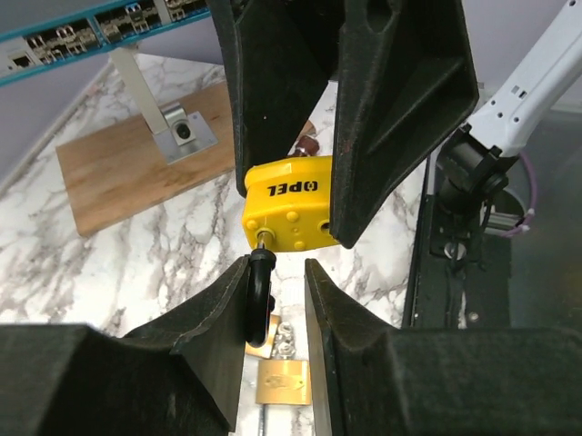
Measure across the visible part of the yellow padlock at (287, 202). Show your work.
Physical size ~ 4.1 cm
Endpoints: (284, 159), (291, 250)
Size in pixels = sqrt((291 - 284)**2 + (250 - 159)**2) = 91 px
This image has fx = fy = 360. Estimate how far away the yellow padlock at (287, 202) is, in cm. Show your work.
Distance = focal length * physical size / size in pixels = 360 * 4.1 / 91 = 16.2 cm
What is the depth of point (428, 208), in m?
0.563
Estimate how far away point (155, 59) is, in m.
0.820
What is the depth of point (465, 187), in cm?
45.8
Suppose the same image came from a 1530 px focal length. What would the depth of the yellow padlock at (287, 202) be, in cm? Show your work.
Distance = focal length * physical size / size in pixels = 1530 * 4.1 / 91 = 68.9 cm
